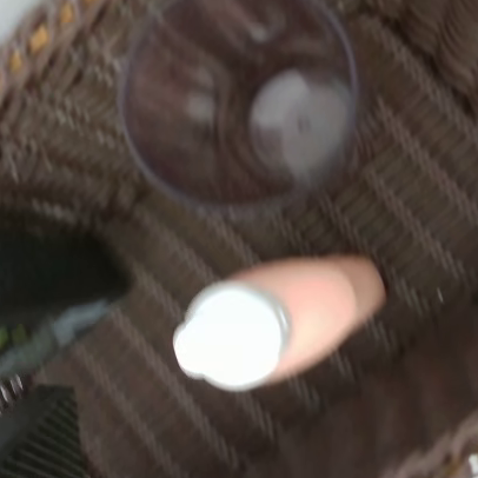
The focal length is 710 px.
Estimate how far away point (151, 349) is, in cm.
31.2
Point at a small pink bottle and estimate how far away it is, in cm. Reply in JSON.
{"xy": [258, 326], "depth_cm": 18.6}
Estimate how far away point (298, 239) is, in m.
0.295
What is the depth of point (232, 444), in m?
0.305
